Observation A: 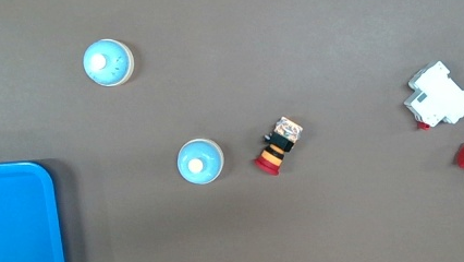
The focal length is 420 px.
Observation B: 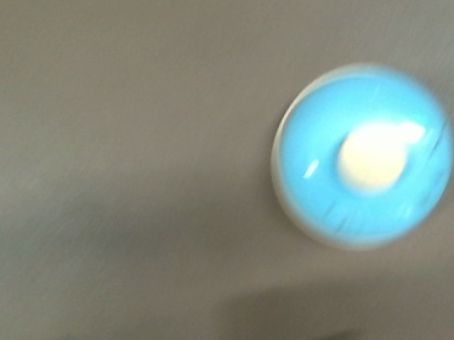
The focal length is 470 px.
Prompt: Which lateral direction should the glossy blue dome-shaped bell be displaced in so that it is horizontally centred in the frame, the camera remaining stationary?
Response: left

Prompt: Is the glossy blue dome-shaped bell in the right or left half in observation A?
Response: left

